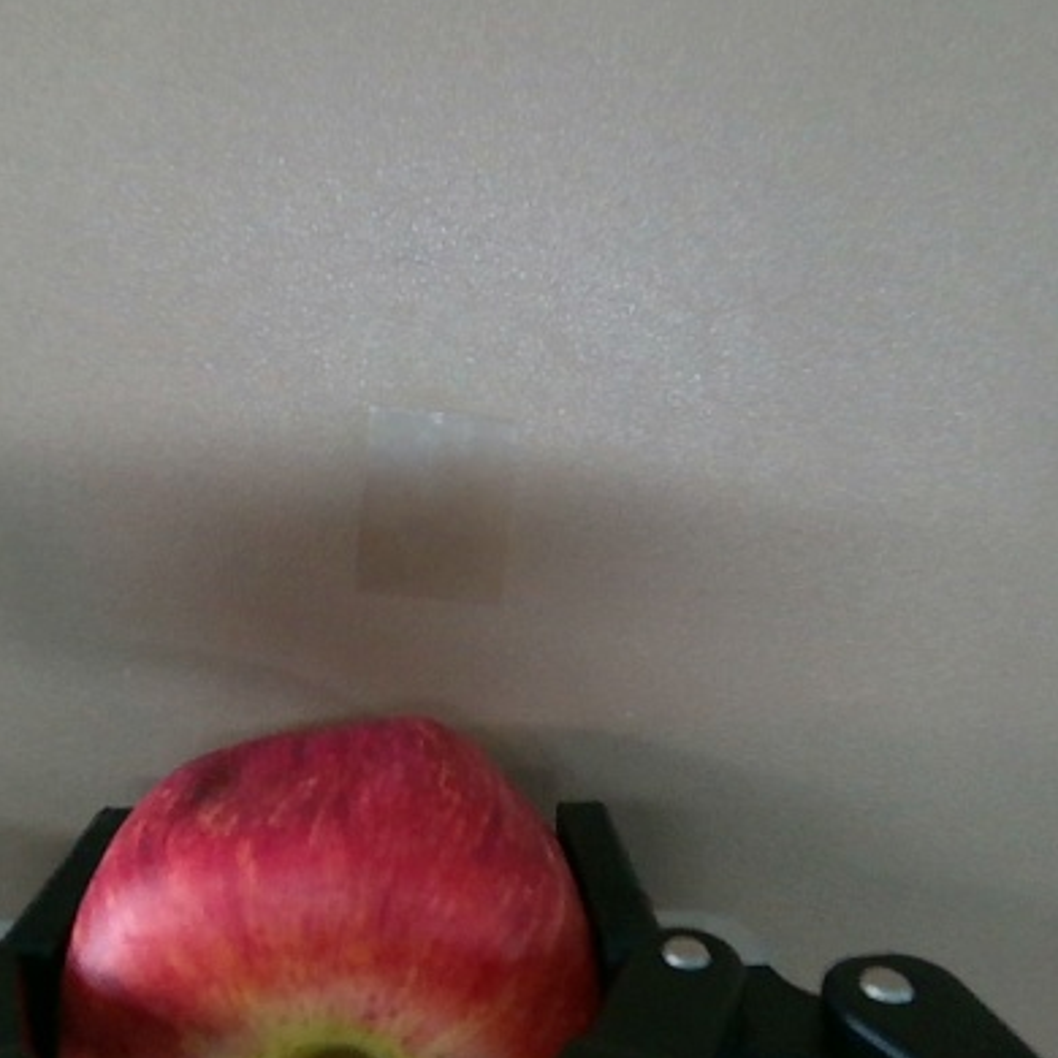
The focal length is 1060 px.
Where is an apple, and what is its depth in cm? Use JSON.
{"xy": [324, 912], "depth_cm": 11.5}
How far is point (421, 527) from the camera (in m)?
0.165
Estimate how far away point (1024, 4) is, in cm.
15.6
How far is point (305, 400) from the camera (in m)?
0.164
